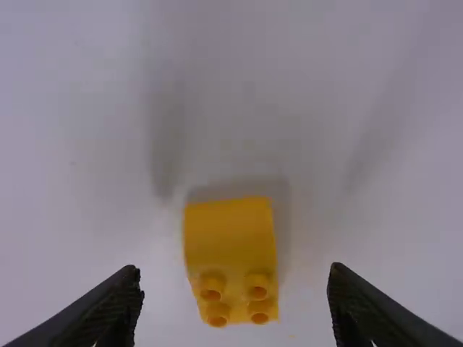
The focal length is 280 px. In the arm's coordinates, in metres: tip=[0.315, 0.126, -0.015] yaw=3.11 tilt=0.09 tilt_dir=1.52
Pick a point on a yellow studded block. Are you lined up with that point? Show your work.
Yellow studded block: pixel (228, 238)
Spot straight below the gripper: (234, 277)
Gap right in the image ≈ -0.001 m
Gap up in the image ≈ 0.013 m
Image right, in the arm's axes = (cos(yaw), sin(yaw)) = (cos(3.11), sin(3.11)) = (-1.000, 0.032)
Image up, in the arm's axes = (-sin(yaw), cos(yaw)) = (-0.032, -1.000)
Move = gap right × image right + gap up × image up = -0.001 × (-1.000, 0.032) + 0.013 × (-0.032, -1.000) = (0.001, -0.013) m
New position = tip + move = (0.315, 0.126) + (0.001, -0.013) = (0.316, 0.113) m
Distance to move = √(0.001² + (-0.013)²) = 0.013 m
Lined up (within 0.02 m)? 0.013 < 0.02, so yes
